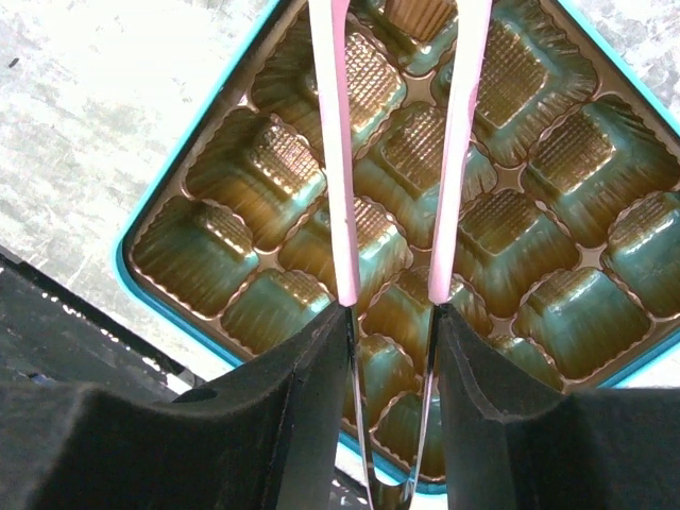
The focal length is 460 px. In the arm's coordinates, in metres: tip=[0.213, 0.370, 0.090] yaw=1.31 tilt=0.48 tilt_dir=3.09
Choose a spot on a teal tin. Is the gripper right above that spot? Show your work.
Teal tin: at (562, 312)
Where the gripper would land: (412, 241)
Error right in the image: about 0.073 m
Error up in the image: about -0.040 m
Image right, in the arm's axes = (cos(yaw), sin(yaw)) = (cos(1.31), sin(1.31)) = (0.258, 0.966)
Image up, in the arm's axes = (-sin(yaw), cos(yaw)) = (-0.966, 0.258)
Move = error right * image right + error up * image up = 0.073 * (0.258, 0.966) + (-0.040) * (-0.966, 0.258) = (0.057, 0.060) m
Target = tip + move = (0.213, 0.370) + (0.057, 0.060) = (0.270, 0.430) m
Length of the move = sqrt(0.057^2 + 0.060^2) = 0.083 m
Lined up (within 0.02 m)? 0.083 >= 0.02, so no
